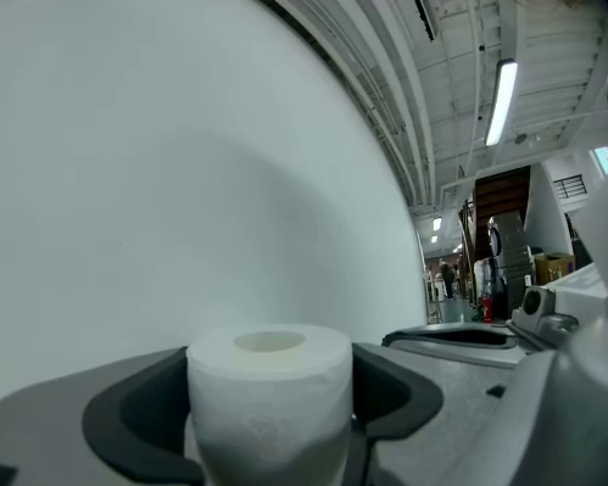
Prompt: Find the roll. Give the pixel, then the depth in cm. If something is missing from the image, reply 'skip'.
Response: (269, 420), 5cm

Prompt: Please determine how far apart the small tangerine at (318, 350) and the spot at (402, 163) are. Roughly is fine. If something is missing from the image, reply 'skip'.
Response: skip

